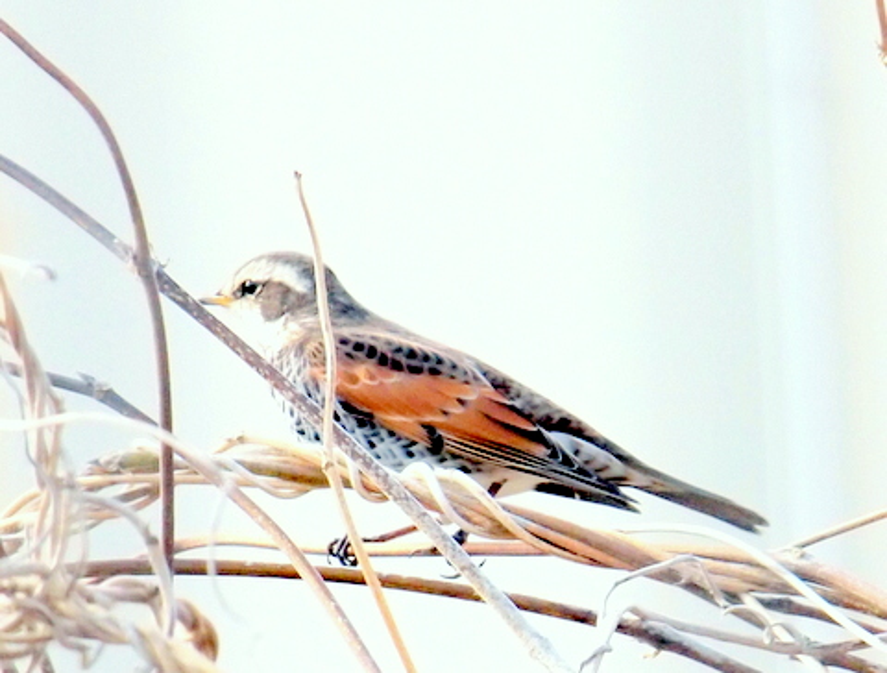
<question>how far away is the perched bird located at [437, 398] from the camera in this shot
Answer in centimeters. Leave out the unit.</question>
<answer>78.4</answer>
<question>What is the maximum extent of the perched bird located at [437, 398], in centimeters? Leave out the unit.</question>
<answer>22.0</answer>
